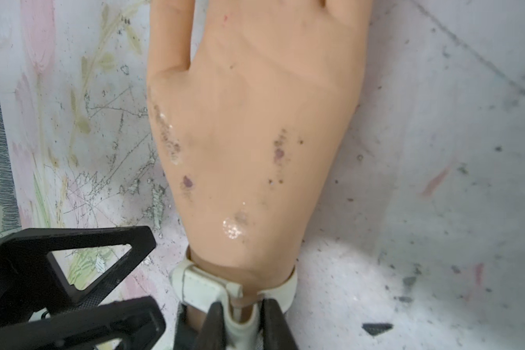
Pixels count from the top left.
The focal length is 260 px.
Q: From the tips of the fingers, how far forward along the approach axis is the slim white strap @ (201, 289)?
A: ~0.007 m
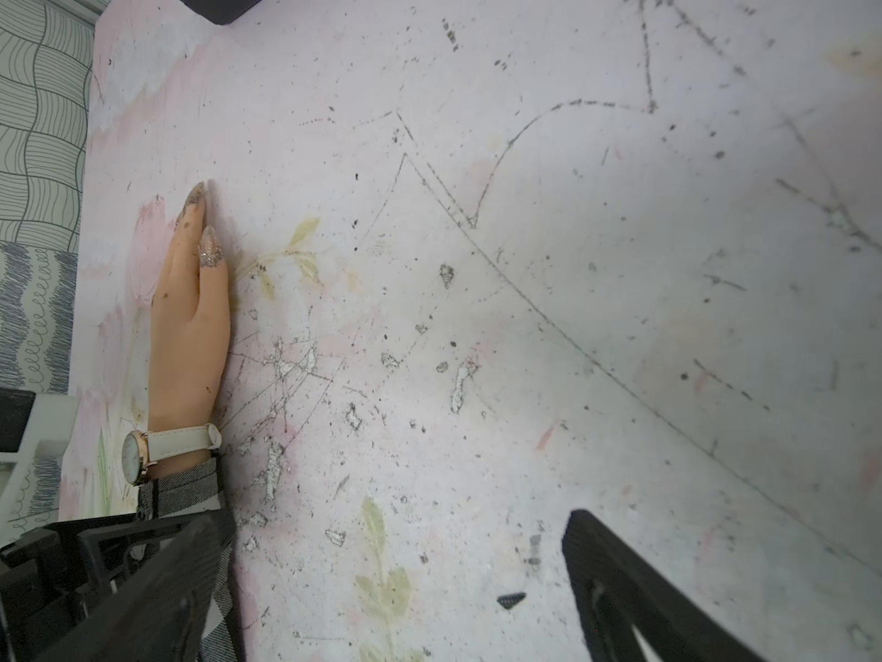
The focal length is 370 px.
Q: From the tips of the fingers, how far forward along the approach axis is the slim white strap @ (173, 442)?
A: ~0.124 m
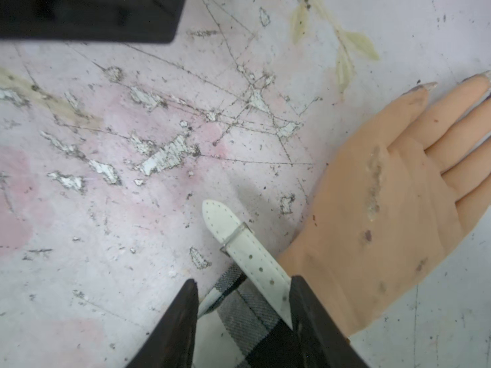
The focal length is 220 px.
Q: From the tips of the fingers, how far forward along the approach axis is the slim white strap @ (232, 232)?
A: ~0.019 m
